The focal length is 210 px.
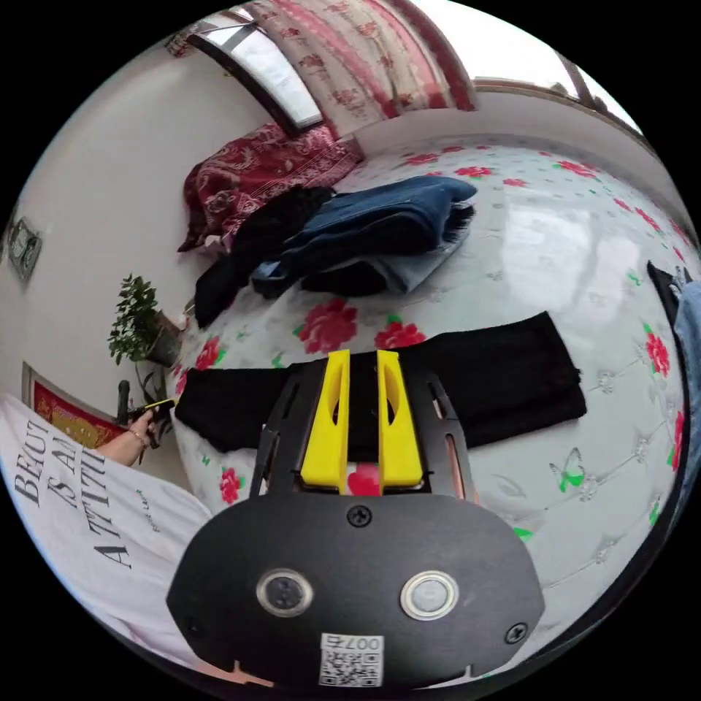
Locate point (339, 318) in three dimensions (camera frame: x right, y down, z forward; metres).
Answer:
(-0.026, -0.089, 0.453)

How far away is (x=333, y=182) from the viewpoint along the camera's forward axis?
1.04 meters

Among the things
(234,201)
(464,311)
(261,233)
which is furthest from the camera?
(234,201)

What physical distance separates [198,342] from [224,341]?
0.31 m

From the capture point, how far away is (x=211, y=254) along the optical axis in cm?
108.8

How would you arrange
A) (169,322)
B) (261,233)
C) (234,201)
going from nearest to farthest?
(261,233), (234,201), (169,322)

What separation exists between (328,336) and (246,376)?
10.14 inches

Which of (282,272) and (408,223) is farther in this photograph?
(282,272)

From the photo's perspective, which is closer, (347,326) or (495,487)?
(495,487)

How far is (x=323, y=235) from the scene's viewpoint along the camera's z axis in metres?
0.33

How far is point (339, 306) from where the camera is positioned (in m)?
0.47

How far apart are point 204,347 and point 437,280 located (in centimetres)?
92.4

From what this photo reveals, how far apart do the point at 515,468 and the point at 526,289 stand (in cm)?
30.0

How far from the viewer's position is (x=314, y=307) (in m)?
0.51

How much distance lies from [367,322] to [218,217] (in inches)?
47.02

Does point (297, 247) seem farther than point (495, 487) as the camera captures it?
Yes

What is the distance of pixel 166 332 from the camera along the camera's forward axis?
0.82 m

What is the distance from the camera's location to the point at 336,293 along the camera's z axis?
0.50m

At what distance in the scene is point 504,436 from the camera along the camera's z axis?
0.702 ft

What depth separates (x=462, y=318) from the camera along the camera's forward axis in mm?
320

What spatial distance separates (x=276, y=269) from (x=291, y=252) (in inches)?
7.58

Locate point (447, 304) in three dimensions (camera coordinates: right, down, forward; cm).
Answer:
(17.5, -10.0, 34.6)

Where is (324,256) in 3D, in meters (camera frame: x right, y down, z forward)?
(-0.053, -0.201, 0.376)
